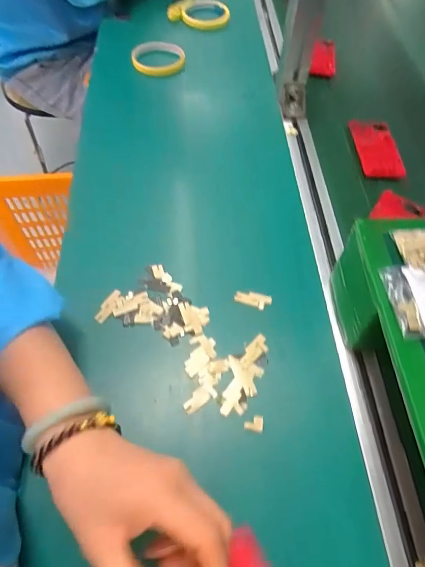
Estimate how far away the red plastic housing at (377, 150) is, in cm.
58.7
